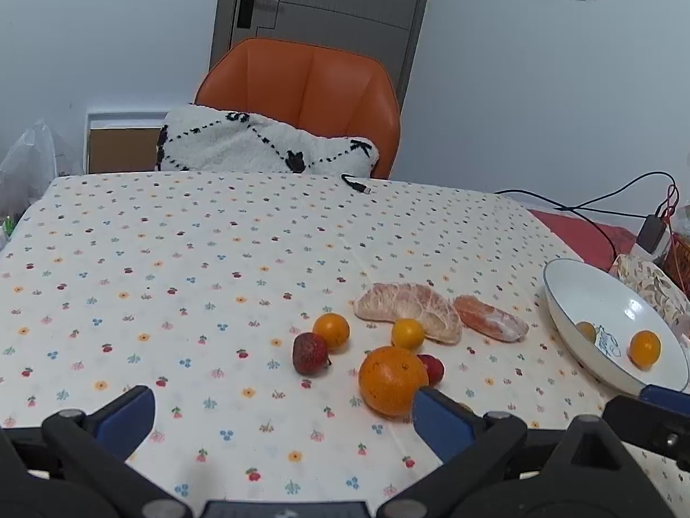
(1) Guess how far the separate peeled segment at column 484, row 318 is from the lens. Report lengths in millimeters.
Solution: Around 315 mm
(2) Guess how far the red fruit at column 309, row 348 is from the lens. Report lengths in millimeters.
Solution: Around 251 mm
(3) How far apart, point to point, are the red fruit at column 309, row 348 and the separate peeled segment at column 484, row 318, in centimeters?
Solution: Around 16.4 cm
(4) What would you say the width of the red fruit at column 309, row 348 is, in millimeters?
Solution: Around 22 mm
